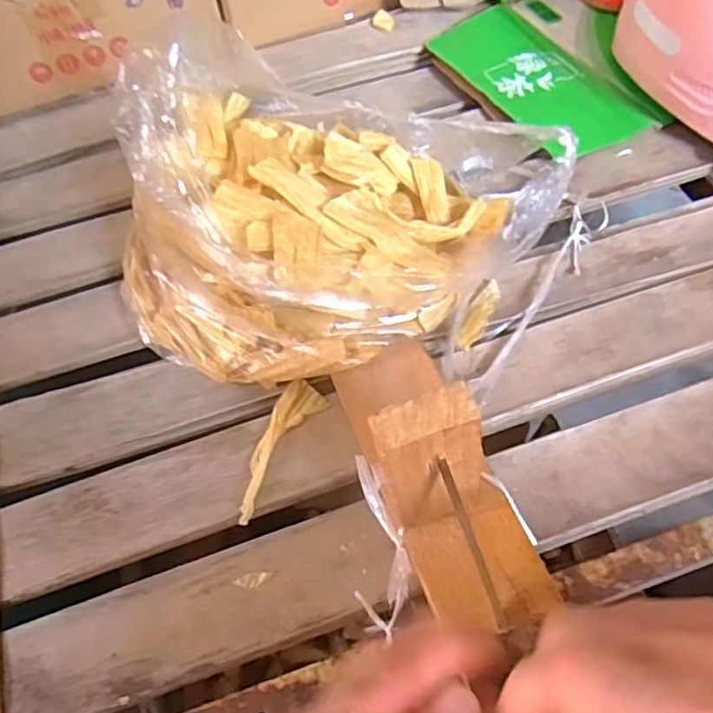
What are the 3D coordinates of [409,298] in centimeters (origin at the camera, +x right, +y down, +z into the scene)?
(2.9, -3.2, 35.1)

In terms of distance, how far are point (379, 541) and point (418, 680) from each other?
12.8 centimetres

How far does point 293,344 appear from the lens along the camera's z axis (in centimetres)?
37.4

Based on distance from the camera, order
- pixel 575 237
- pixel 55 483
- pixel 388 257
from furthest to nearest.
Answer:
1. pixel 575 237
2. pixel 55 483
3. pixel 388 257

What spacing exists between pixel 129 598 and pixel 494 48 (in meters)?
0.521

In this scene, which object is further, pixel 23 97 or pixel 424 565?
pixel 23 97

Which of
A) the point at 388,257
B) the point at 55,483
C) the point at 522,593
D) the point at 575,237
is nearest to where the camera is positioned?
the point at 522,593

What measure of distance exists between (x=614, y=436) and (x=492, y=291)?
4.89 inches

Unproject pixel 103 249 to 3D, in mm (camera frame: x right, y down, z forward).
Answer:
(-197, -83, 501)

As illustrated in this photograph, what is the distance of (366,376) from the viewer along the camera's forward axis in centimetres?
37.4

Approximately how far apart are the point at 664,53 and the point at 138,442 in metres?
0.459

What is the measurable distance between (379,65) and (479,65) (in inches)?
3.72

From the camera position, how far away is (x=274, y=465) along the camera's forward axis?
37.7 centimetres

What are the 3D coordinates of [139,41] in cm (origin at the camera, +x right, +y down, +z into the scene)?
(-19.5, -28.2, 58.4)

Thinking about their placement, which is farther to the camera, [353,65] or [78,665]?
[353,65]

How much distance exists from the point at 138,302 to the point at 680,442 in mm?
347

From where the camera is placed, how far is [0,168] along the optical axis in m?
0.563

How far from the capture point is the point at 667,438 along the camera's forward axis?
1.197ft

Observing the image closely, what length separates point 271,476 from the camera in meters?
0.374

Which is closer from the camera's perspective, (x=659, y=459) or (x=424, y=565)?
(x=424, y=565)

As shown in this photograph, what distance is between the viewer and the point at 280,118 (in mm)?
436

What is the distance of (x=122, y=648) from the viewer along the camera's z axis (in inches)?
13.10

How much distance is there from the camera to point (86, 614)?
342 millimetres
